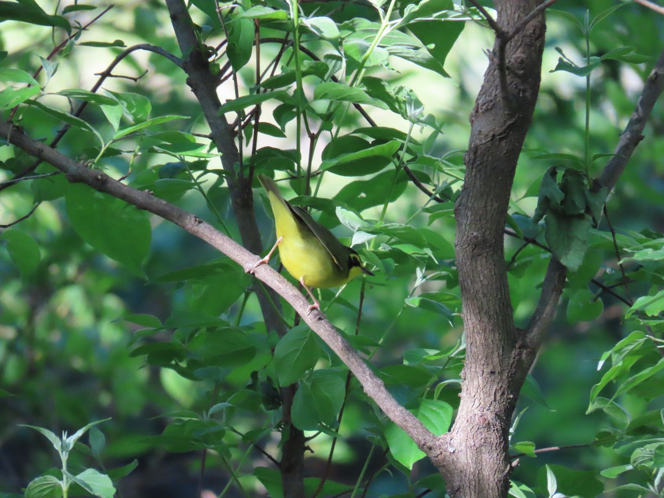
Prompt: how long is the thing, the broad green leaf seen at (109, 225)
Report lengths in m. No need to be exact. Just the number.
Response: 0.08

